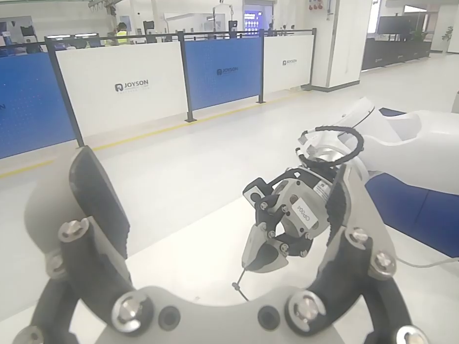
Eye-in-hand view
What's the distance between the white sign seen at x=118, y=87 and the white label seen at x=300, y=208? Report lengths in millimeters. 2979 millimeters
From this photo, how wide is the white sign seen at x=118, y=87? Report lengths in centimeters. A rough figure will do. 95 centimeters
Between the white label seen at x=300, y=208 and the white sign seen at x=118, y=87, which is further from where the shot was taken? the white sign
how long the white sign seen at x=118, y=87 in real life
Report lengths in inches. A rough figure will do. 54 inches
